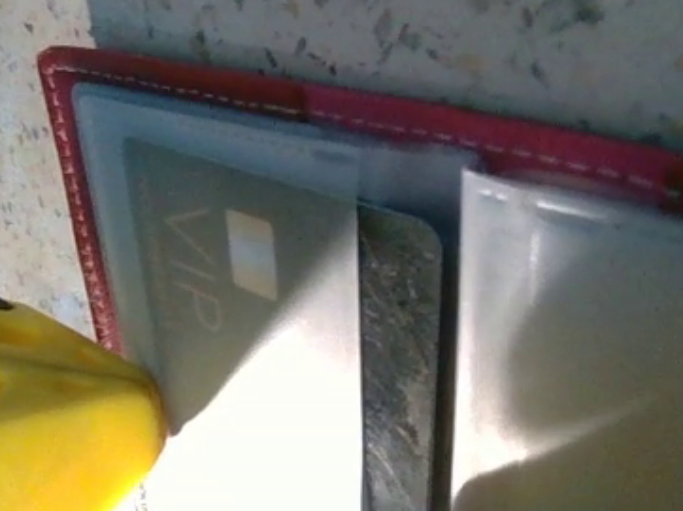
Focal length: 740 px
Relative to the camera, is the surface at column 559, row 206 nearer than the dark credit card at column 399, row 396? yes
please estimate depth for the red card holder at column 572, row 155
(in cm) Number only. 6.7
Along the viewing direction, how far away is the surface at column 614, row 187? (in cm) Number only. 6.5
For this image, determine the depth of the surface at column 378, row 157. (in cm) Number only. 7.9
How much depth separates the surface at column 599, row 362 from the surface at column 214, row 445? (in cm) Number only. 5.7
